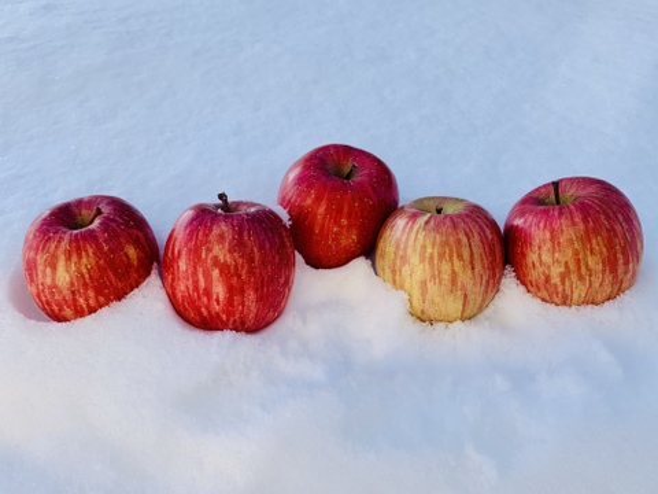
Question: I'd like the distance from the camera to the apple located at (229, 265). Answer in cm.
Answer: 70

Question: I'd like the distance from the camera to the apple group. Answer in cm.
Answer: 75

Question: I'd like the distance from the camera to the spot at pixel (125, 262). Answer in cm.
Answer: 71

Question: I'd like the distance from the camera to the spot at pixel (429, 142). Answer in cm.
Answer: 90

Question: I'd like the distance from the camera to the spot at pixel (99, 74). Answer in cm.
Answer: 95

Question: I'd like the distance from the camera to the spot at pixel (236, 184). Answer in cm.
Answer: 83

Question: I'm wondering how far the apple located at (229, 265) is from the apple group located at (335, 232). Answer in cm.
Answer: 8

